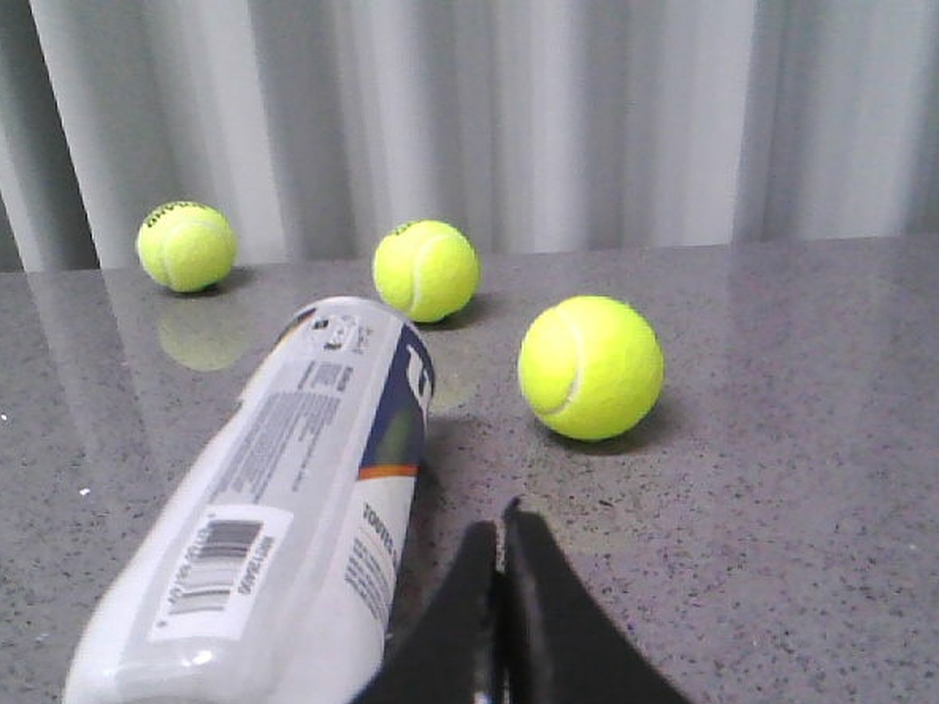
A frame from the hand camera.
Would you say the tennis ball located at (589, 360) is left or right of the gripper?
Right

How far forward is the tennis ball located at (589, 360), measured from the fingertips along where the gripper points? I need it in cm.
21.5 cm

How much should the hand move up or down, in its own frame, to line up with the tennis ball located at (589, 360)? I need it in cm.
4.5 cm down

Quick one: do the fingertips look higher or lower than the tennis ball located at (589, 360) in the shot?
Lower

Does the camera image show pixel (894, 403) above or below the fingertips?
Above

